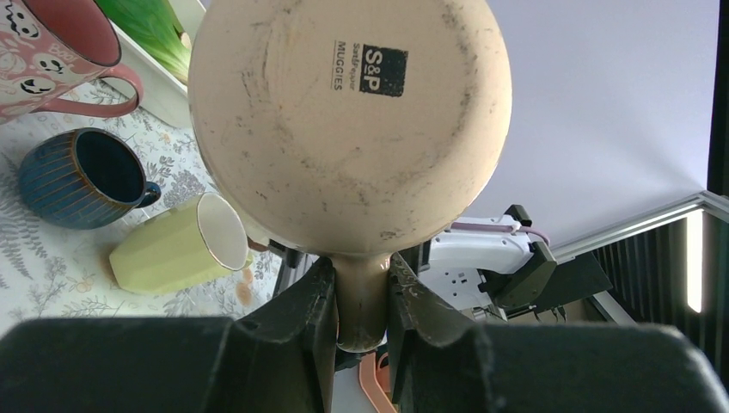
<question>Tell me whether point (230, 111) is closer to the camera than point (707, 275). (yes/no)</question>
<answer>Yes</answer>
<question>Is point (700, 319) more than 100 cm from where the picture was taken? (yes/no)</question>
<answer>Yes</answer>
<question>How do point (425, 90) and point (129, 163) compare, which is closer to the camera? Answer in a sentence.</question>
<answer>Point (425, 90) is closest.</answer>
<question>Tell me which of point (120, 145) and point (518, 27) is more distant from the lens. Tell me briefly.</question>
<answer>point (518, 27)</answer>
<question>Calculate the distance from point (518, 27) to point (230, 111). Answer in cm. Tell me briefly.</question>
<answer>Estimated: 75.0 cm.</answer>
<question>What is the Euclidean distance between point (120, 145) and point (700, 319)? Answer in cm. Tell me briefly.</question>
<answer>Looks like 403.3 cm.</answer>
